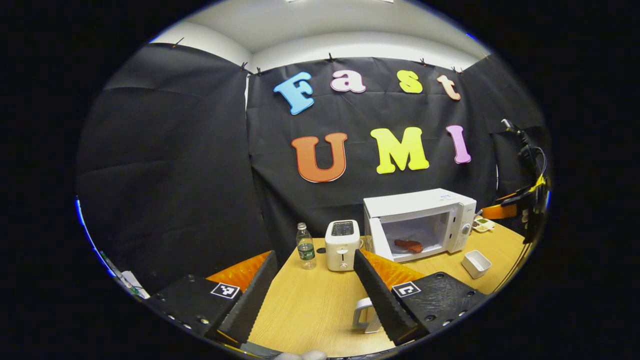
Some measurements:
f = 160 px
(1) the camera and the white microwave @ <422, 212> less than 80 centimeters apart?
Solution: yes
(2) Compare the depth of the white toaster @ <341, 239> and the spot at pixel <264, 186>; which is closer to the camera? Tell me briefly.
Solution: The white toaster @ <341, 239> is nearer.
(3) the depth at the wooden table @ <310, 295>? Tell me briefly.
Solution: About 36.8 centimeters from the camera.
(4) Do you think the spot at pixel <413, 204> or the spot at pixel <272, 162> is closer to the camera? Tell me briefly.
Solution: That's the spot at pixel <413, 204>.
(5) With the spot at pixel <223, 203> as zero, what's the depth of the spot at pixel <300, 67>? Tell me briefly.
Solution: About 16.4 centimeters further away.
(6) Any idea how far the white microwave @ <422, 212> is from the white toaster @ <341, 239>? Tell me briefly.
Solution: About 27.4 centimeters.
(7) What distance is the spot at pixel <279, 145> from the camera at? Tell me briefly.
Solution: It's about 84.3 centimeters away.
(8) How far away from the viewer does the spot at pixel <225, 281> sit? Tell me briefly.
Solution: Looks like 7.3 centimeters.
